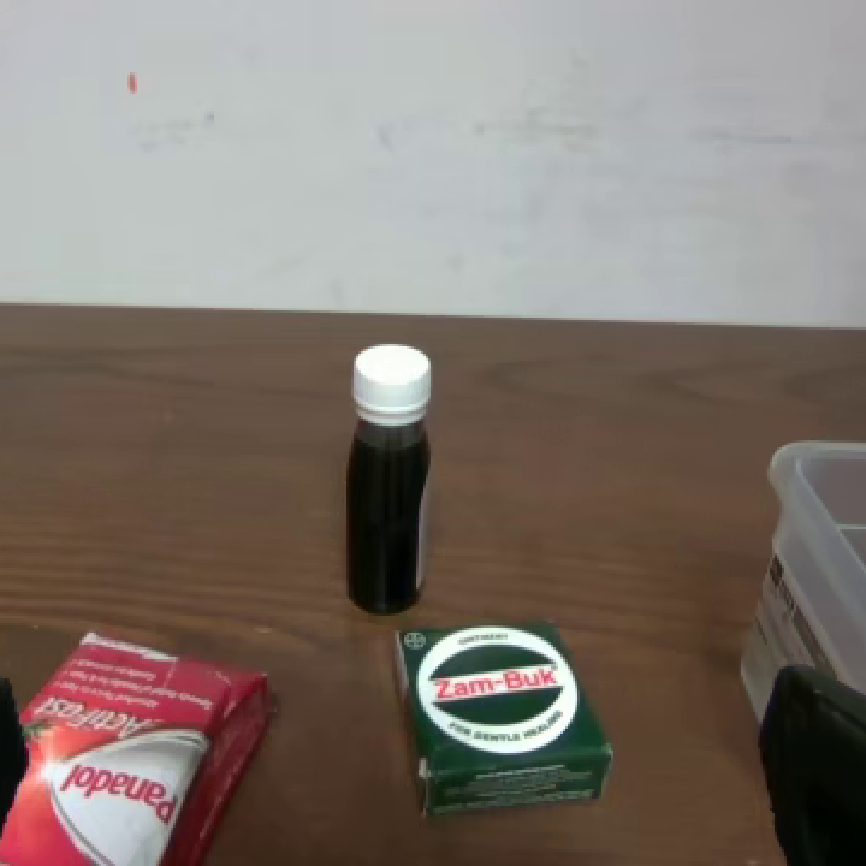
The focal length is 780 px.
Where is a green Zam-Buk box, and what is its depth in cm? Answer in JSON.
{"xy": [515, 749], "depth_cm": 25.7}
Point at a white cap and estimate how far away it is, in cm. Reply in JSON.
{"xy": [393, 371], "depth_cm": 29.1}
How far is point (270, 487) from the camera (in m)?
0.425
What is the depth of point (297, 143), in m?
0.557
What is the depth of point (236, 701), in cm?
26.2
